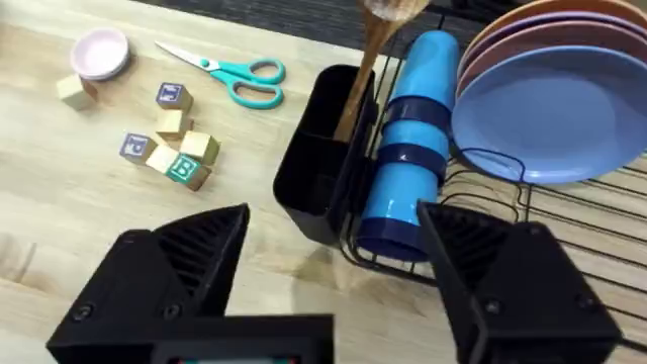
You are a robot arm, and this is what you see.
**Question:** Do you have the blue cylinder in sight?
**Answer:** yes

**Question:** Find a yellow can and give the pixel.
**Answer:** I don't see the yellow can anywhere in the frame.

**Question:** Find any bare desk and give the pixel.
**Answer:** I can't find the bare desk in this picture.

